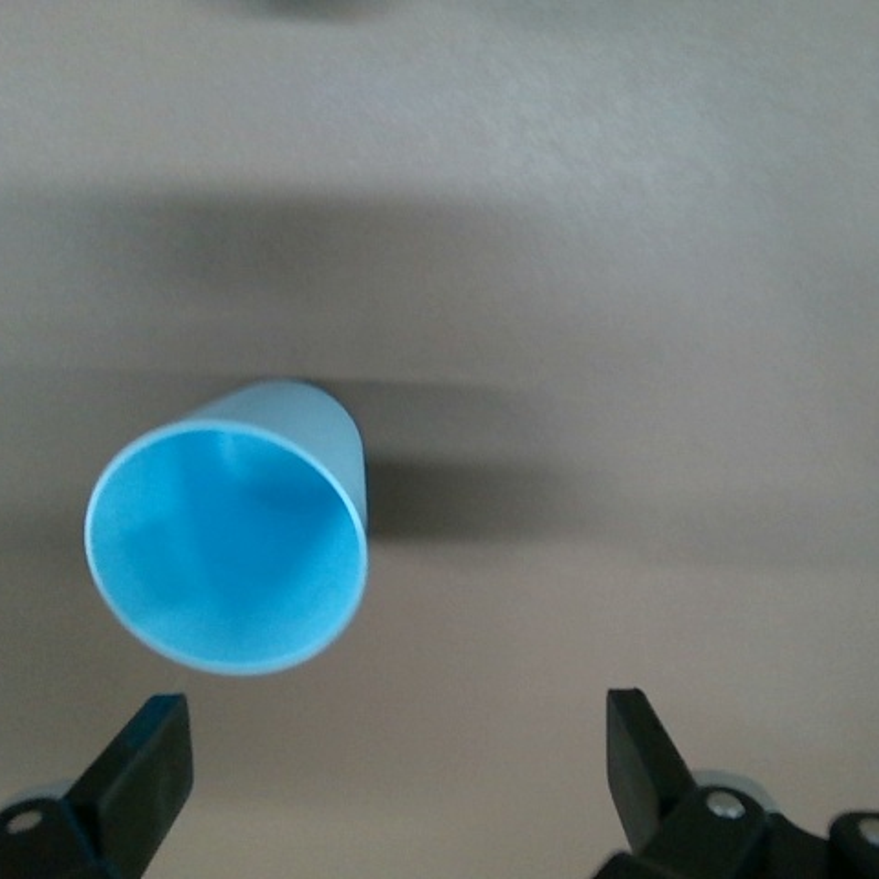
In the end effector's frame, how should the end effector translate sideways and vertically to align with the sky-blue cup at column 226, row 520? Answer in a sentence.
The sideways and vertical offset from the gripper's axis to the sky-blue cup at column 226, row 520 is 68mm left and 21mm up.

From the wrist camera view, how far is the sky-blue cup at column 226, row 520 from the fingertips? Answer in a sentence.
Distance from the claw tips to the sky-blue cup at column 226, row 520 is estimated at 119mm.

